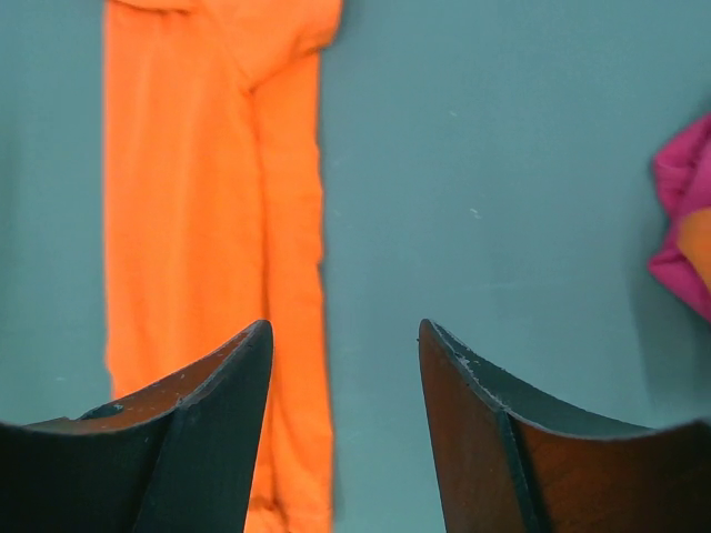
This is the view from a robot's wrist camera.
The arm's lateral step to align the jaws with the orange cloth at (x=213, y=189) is 4 inches left.
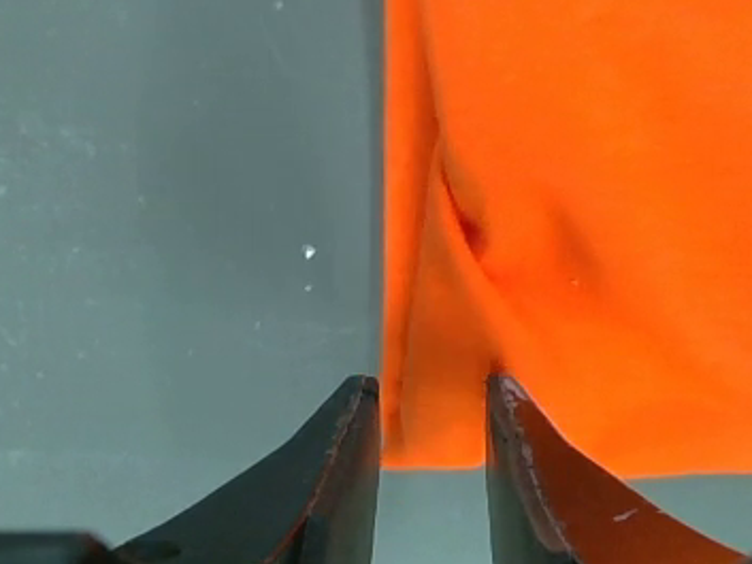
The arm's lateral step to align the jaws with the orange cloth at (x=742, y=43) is 2 inches right.
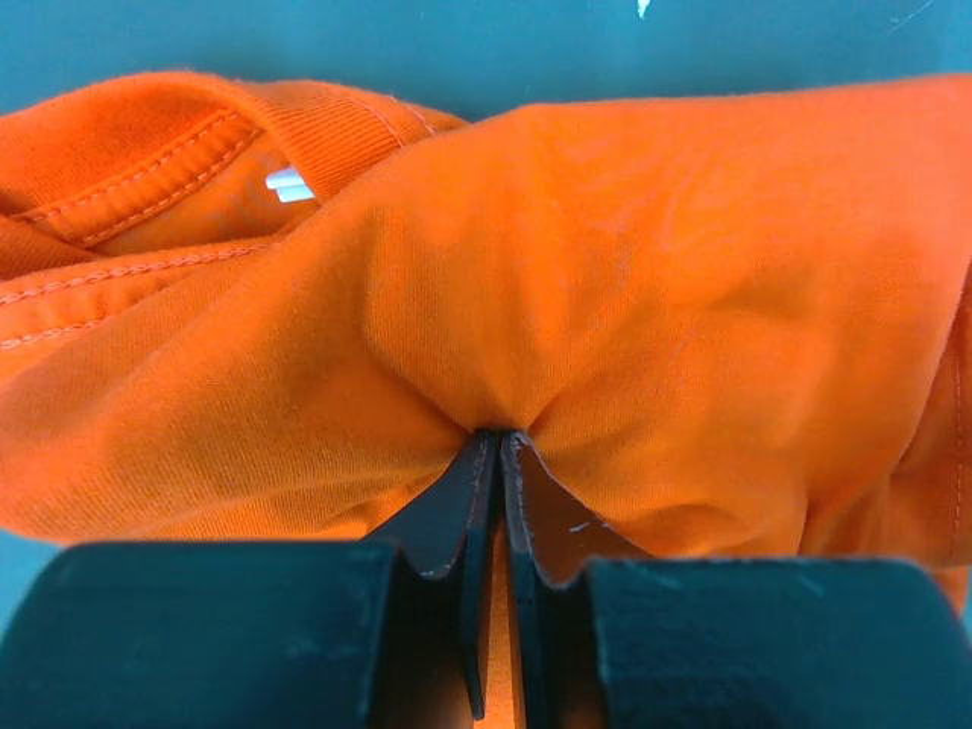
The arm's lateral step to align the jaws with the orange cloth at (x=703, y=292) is 2 inches right.
